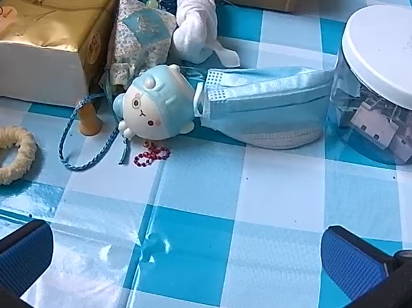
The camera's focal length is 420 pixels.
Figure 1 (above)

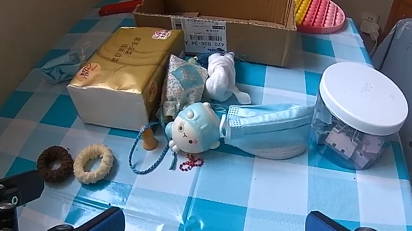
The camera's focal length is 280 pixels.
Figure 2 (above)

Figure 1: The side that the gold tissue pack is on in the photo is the left.
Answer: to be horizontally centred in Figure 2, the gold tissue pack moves right.
